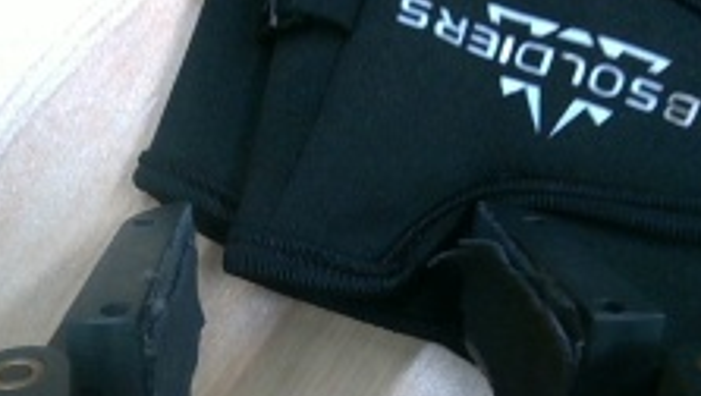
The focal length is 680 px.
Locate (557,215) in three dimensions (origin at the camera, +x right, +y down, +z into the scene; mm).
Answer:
(30, 3, 105)

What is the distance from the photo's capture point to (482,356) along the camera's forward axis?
3.77 inches

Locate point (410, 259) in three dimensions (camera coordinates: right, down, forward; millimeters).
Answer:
(8, 9, 98)

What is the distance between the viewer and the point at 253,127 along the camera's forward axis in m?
0.110

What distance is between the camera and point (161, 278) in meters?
0.081

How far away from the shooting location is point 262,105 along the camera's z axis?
4.33 inches

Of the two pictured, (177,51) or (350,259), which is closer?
(350,259)

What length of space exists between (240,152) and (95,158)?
0.024m

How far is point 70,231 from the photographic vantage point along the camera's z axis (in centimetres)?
10.9

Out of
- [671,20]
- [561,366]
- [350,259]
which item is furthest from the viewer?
[671,20]

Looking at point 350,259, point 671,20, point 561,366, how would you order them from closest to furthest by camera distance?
1. point 561,366
2. point 350,259
3. point 671,20

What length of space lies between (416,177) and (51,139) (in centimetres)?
6.0

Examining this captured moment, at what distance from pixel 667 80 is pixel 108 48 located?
0.299 ft

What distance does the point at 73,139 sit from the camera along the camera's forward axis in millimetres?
111

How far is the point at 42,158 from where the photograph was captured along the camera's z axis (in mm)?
109

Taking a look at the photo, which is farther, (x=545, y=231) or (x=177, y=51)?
(x=177, y=51)

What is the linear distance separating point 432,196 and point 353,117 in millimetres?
16

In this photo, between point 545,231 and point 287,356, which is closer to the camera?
point 545,231

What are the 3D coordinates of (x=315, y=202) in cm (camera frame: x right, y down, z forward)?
(-0.5, 0.1, 10.1)

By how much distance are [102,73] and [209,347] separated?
0.162 ft

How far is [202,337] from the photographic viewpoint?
11.2cm

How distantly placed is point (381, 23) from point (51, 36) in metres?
0.054

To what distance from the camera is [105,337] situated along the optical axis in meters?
0.069
